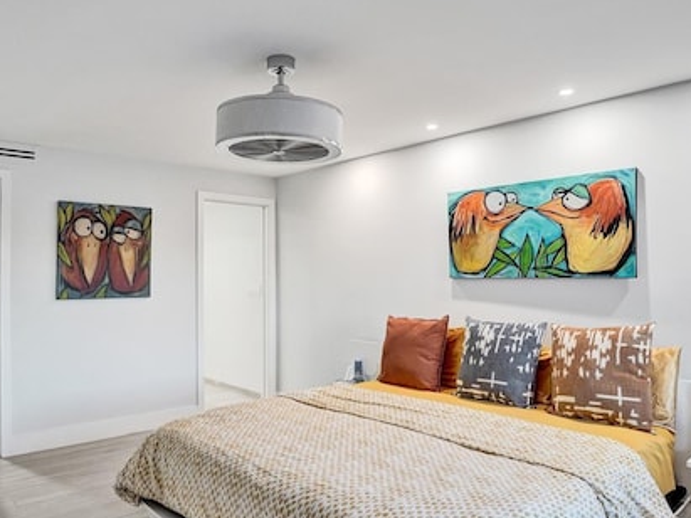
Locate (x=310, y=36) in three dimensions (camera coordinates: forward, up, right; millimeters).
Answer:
(2435, 967, -160)

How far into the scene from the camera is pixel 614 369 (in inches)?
117

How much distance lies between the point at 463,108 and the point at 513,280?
1.17 metres

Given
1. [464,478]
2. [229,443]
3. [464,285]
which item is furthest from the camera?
[464,285]

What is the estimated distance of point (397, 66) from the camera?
2.83 metres

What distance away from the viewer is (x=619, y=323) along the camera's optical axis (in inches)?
132

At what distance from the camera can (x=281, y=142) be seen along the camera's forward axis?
263 centimetres

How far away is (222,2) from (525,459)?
2.16 m

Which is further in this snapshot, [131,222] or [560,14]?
[131,222]

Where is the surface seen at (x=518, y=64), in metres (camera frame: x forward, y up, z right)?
(2.86, 0.96, 0.84)

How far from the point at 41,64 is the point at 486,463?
274 centimetres

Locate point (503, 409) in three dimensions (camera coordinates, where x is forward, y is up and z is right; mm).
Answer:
(3207, -845, 876)

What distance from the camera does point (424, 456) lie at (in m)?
2.36

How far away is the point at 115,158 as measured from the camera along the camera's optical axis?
461 cm

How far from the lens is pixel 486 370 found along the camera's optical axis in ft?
11.1

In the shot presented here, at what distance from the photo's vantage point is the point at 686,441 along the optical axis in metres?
3.06

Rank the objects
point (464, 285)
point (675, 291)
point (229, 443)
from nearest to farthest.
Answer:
point (229, 443)
point (675, 291)
point (464, 285)

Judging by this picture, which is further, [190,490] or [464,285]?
[464,285]

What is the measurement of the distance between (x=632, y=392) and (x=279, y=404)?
72.6 inches

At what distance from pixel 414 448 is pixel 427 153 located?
2.52 metres

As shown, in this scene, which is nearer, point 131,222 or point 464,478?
point 464,478

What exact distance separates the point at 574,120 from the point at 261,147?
2.03m

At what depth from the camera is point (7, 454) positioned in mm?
3943
